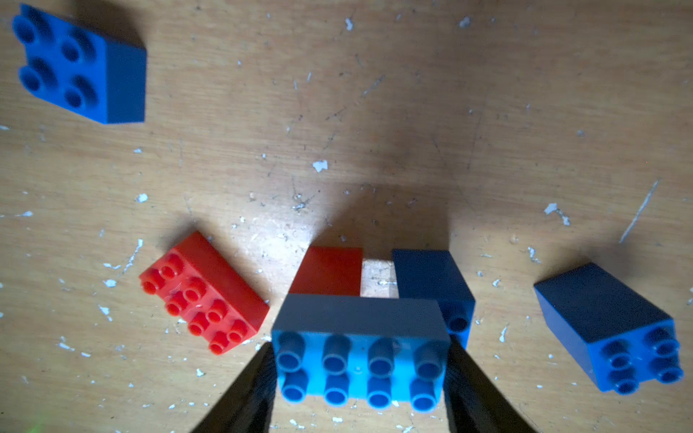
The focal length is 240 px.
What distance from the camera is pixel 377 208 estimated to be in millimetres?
128

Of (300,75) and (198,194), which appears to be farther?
(198,194)

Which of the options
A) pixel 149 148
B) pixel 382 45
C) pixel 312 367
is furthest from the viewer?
pixel 149 148

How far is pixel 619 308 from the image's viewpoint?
4.28 inches

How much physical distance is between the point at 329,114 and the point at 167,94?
0.078m

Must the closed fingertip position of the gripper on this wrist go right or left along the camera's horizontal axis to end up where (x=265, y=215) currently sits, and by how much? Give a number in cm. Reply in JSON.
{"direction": "left", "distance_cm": 4.8}

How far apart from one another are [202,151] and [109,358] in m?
0.182

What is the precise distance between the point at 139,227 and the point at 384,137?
14.9 cm

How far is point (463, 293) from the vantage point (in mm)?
100

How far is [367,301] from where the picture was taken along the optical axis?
87 millimetres

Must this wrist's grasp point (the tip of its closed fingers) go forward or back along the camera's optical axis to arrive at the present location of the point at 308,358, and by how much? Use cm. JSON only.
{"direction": "back", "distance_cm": 1.7}

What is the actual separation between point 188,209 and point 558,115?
0.189m

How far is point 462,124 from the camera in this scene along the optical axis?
0.111 m

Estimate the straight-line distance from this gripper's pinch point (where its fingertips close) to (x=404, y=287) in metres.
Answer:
0.033

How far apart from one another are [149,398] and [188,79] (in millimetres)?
236

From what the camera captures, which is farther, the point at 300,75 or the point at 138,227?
the point at 138,227

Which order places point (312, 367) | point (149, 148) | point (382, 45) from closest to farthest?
point (312, 367)
point (382, 45)
point (149, 148)

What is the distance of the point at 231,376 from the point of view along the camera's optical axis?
0.184 m

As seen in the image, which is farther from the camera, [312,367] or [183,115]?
[183,115]

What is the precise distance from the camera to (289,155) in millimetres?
121

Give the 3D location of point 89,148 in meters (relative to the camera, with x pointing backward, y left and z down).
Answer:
(-0.127, 0.137, -0.033)

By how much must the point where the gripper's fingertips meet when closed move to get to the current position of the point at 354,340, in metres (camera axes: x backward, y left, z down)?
(0.019, -0.001, -0.014)

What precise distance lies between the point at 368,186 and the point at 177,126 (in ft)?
0.326

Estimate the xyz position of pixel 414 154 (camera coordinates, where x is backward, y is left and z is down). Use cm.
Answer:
(-11.7, -3.1, -2.7)

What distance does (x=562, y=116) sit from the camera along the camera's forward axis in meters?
0.107

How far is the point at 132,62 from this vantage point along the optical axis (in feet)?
0.343

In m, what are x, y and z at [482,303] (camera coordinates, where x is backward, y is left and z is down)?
(-0.144, -0.079, 0.049)
